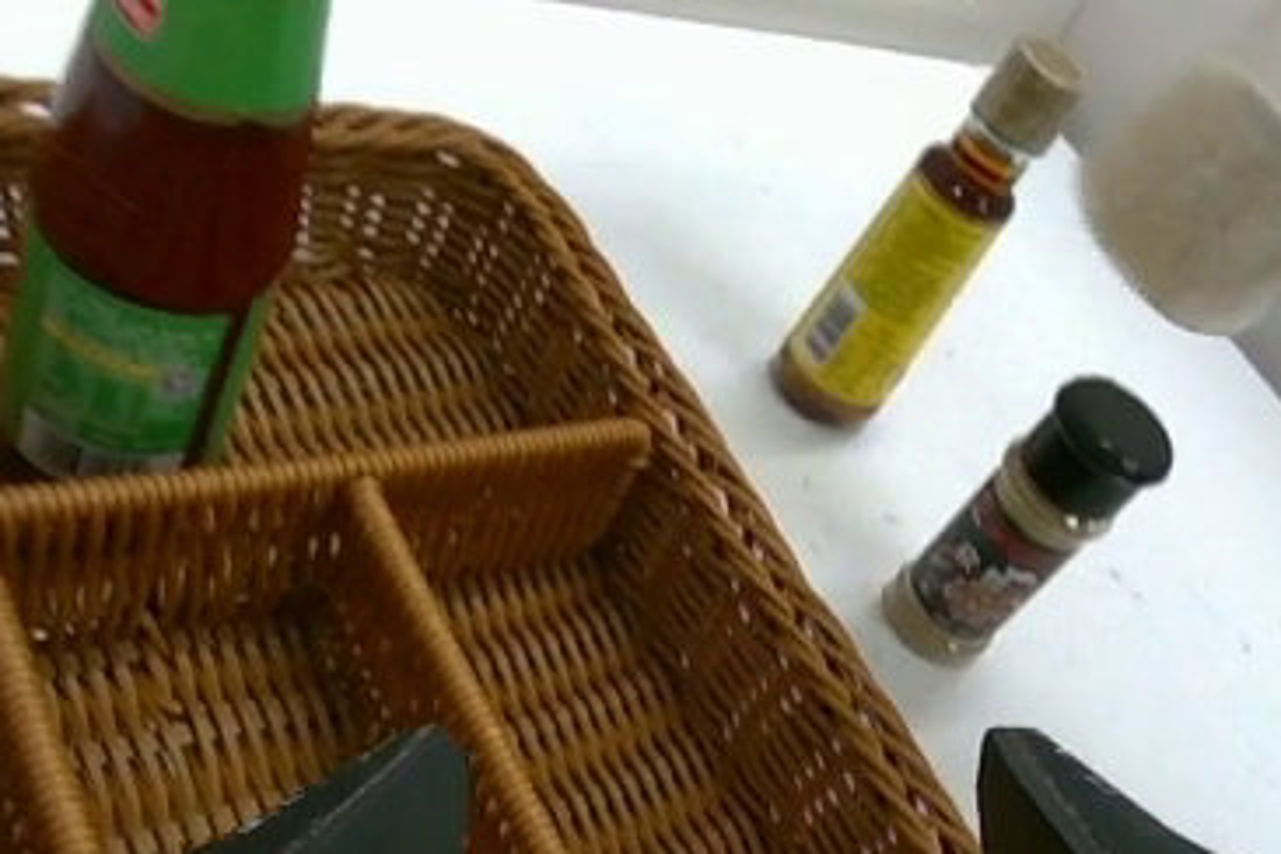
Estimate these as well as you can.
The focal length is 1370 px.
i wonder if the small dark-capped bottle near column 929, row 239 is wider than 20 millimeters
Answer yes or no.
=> yes
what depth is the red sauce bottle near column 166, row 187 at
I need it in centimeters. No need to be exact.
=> Looks like 26 centimeters.
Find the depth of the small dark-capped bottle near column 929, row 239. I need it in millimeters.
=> Somewhere near 459 millimeters.
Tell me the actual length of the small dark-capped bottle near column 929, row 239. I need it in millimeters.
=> That's around 153 millimeters.
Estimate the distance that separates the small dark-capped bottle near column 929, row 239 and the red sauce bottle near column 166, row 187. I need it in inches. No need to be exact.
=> Around 10 inches, point to point.
